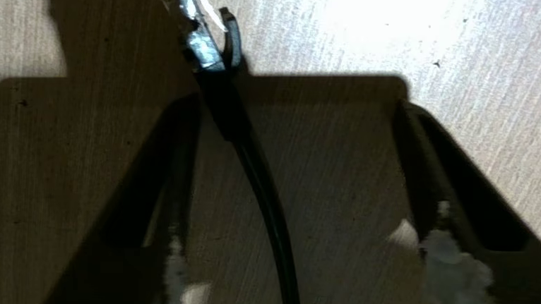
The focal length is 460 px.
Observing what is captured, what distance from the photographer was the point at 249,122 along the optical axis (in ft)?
0.408

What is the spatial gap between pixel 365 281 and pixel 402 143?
55 millimetres

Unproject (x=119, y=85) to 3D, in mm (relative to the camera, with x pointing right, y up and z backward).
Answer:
(-41, 18, -122)

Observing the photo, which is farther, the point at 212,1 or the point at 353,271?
the point at 353,271

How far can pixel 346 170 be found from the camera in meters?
0.134

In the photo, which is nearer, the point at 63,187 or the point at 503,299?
the point at 503,299

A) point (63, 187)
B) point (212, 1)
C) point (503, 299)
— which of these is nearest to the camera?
point (503, 299)

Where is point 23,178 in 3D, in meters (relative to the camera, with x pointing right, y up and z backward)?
(-0.074, -0.008, -0.135)

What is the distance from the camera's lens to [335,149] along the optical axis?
0.430ft

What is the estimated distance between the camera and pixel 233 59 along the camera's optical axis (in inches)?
4.56

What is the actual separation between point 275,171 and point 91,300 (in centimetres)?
6.9

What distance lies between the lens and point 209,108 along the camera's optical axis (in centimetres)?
12.1

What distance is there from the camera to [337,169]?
0.440 feet

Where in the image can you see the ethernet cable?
(258, 183)

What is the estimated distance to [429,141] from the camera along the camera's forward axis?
113 mm

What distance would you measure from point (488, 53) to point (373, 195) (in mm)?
51

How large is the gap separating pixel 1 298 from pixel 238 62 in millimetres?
118

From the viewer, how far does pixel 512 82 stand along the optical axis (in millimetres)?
123
